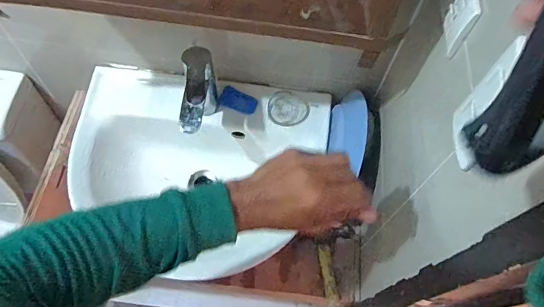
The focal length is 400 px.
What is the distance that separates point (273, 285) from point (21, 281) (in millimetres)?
484

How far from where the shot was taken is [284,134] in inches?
30.50

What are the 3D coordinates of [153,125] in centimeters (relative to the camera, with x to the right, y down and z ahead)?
(-24.6, -5.8, 83.3)

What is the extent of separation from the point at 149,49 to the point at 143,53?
0.046 feet

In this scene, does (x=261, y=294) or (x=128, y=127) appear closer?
(x=128, y=127)

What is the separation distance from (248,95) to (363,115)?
24.2 cm

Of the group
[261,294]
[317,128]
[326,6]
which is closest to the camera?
[326,6]

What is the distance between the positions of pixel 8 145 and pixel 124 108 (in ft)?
0.935

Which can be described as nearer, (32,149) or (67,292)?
(67,292)

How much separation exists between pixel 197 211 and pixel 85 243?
0.335ft

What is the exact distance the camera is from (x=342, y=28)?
0.484 metres

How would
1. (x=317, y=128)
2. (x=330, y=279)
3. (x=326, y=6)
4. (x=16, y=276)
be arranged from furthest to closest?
(x=317, y=128)
(x=330, y=279)
(x=326, y=6)
(x=16, y=276)

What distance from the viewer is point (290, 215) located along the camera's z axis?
39.5 cm

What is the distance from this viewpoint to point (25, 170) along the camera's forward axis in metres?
0.911

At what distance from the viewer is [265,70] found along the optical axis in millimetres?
806

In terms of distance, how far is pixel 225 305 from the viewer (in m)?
1.202

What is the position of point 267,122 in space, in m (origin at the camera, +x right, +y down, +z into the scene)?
(-0.010, -0.060, 0.780)

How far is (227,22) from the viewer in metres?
0.486

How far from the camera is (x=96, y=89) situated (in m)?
0.782

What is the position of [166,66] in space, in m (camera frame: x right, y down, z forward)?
(-0.208, -0.171, 0.786)

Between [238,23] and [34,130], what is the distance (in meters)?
0.654

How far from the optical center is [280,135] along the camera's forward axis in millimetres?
775
